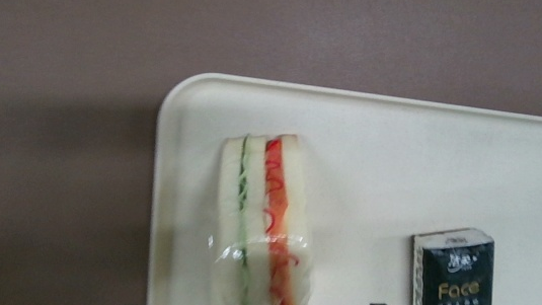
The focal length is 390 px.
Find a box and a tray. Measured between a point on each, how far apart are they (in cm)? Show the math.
Box: at (453, 283), depth ≈ 26.8 cm
Tray: at (389, 160), depth ≈ 28.3 cm
Offset in the image plane ≈ 9.3 cm
Depth offset = 28.3 - 26.8 = 1.5 cm
Straight-line distance = sqrt(offset in the image plane^2 + depth offset^2) = sqrt(9.3^2 + 1.5^2) = 9.4 cm
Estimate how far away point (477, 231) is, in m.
0.29
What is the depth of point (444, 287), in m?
0.27
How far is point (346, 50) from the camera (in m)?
0.27
